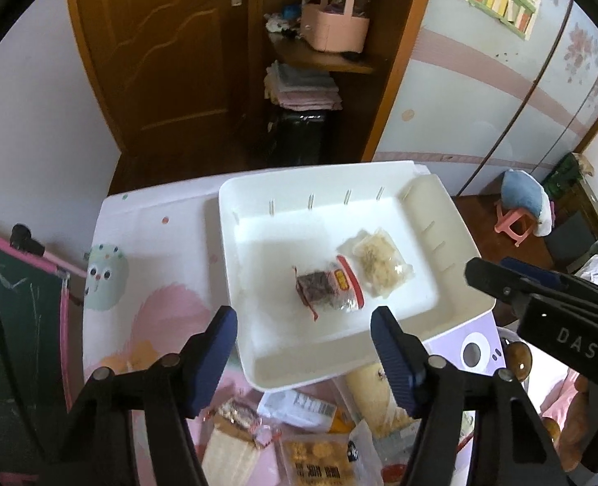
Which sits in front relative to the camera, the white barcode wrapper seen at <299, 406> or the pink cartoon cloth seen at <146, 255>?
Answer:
The white barcode wrapper.
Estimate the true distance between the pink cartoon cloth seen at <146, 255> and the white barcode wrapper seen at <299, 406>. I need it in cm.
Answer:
Around 29.7 centimeters.
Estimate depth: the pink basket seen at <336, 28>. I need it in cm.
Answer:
Around 56.8 centimeters.
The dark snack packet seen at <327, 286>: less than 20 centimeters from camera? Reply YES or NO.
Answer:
NO.
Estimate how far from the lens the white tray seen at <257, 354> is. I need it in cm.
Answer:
Around 28.0 centimeters.
